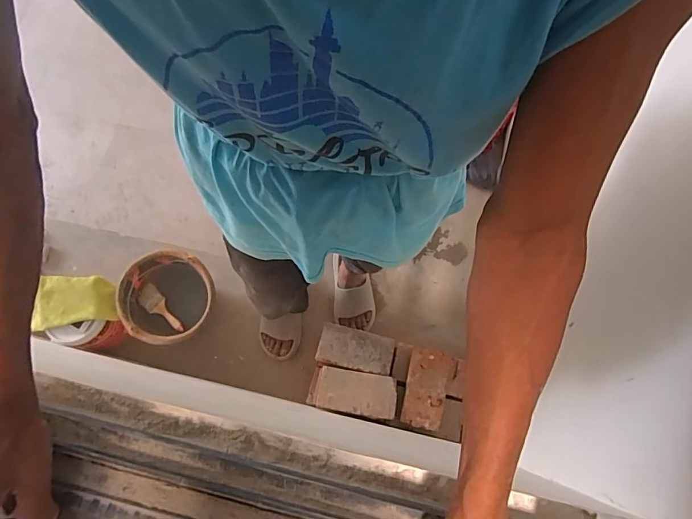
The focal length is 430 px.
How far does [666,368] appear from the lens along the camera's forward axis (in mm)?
432

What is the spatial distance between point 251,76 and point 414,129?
10.4 centimetres

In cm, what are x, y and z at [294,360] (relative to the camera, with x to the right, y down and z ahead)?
(-14.7, 28.8, 122.0)

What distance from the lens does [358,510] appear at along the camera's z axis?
0.37 metres

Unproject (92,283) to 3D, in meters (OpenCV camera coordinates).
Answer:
(-0.670, 0.064, 1.132)

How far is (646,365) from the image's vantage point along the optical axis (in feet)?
1.51

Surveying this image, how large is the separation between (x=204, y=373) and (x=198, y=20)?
1156 mm

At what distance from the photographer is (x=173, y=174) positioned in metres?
1.59

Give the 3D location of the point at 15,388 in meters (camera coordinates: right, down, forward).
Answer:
(-0.276, 0.108, 0.358)

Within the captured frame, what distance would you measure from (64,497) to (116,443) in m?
0.06

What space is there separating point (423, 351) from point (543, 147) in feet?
2.91

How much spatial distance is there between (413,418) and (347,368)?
0.20 m

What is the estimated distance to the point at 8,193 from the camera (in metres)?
0.33

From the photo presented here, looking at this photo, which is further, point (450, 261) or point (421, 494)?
point (450, 261)

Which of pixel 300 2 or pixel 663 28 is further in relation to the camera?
pixel 663 28

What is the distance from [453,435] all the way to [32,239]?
1010 millimetres

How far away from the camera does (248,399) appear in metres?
0.97

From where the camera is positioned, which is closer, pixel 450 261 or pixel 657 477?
pixel 657 477

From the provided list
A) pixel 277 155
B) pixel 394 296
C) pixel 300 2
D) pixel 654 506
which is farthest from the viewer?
pixel 394 296

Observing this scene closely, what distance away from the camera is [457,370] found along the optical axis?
3.666 ft

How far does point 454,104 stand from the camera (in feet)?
0.84

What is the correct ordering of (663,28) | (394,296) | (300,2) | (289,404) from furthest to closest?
(394,296) > (289,404) > (663,28) > (300,2)

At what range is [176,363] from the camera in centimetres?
123.1
